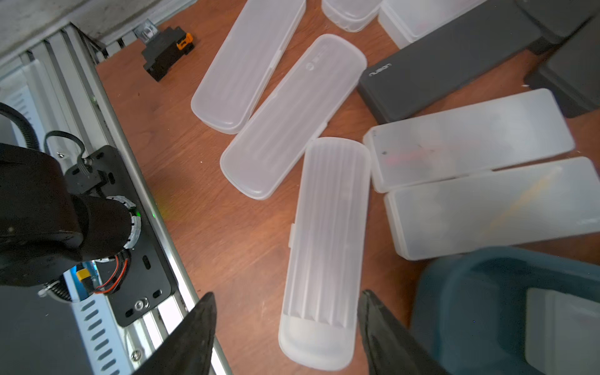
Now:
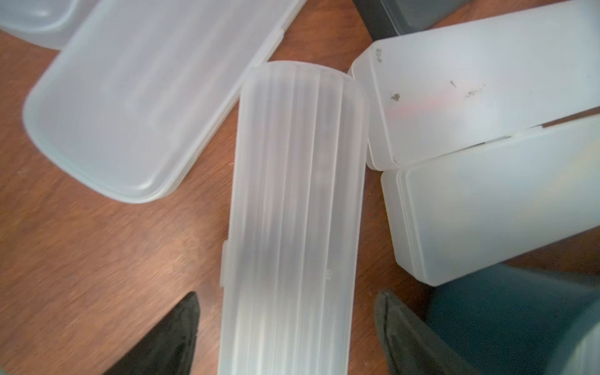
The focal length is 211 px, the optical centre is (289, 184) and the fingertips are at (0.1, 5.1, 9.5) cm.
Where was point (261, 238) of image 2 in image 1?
[310, 225]
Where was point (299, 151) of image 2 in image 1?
[332, 178]
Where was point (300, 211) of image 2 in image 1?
[332, 212]
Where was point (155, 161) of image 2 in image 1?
[265, 181]
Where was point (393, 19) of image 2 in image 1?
[384, 115]
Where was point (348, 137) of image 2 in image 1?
[357, 173]
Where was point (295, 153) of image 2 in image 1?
[330, 179]
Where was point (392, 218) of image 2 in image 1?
[390, 222]
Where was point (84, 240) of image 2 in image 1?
[228, 216]
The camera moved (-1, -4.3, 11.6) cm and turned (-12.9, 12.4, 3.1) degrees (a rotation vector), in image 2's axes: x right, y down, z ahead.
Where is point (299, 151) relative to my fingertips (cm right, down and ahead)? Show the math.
Same point in image 1: (332, 178)
Lens distortion: small, but non-square pixels can throw off triangulation
Depth by eye ≈ 10.8 cm
Right of the camera = (x − centre x) × depth / focal length = (299 − 289) × 10.8 / 211 = 0.5 cm
Down from the camera = (y − centre y) × depth / focal length = (151 − 184) × 10.8 / 211 = -1.7 cm
Offset = (right, down, depth) − fingertips = (0.5, -1.7, 10.8) − (0.1, 5.1, 9.5) = (0.4, -6.8, 1.3) cm
Between the fingers? no
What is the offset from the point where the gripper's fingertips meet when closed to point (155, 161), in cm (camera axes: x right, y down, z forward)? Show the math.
Same point in image 1: (265, 181)
Lens distortion: small
With the camera's turn undone = (265, 181) rotated by (12.9, -12.4, -3.1) degrees = (214, 134)
Disparity in x = 214 − 155 = 59 px
Pixels from centre = 214 − 289 = -75 px
Depth = (focal length × move right − pixels from centre × move ahead) / disparity = (211 × (-1) − (-75) × 11.6) / 59 = (-211 − (-870)) / 59 = 659 / 59 = 11.2 cm
Right of the camera = (x − centre x) × depth / focal length = (155 − 289) × 11.2 / 211 = -7.1 cm
Down from the camera = (y − centre y) × depth / focal length = (161 − 184) × 11.2 / 211 = -1.2 cm
Offset = (right, down, depth) − fingertips = (-7.1, -1.2, 11.2) − (0.1, 5.1, 9.5) = (-7.2, -6.3, 1.7) cm
Between the fingers? no
